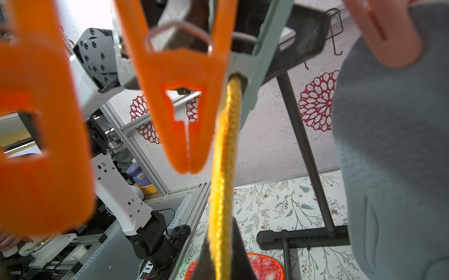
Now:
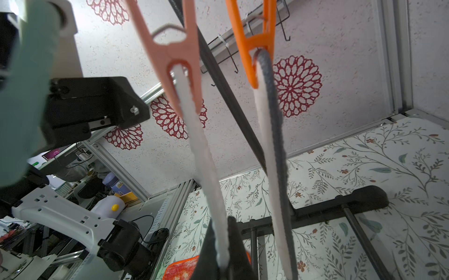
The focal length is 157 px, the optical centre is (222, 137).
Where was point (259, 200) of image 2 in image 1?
[289, 212]
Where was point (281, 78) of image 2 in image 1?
[322, 91]
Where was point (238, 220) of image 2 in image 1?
[266, 228]
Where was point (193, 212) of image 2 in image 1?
hidden
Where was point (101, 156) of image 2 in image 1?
[130, 146]
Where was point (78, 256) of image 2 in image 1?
[97, 239]
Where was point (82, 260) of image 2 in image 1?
[100, 243]
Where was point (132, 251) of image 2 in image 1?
[158, 242]
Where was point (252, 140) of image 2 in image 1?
[306, 149]
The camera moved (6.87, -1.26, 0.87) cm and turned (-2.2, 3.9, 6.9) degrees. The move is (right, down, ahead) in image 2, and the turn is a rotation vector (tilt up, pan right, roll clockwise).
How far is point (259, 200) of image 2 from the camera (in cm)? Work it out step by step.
In image 1: (289, 212)
Lens distortion: small, but non-square pixels can throw off triangulation
Depth: about 42.3 cm
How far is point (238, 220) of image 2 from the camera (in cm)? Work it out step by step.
In image 1: (266, 228)
Lens distortion: small, but non-square pixels can throw off triangulation
Depth: about 41.0 cm
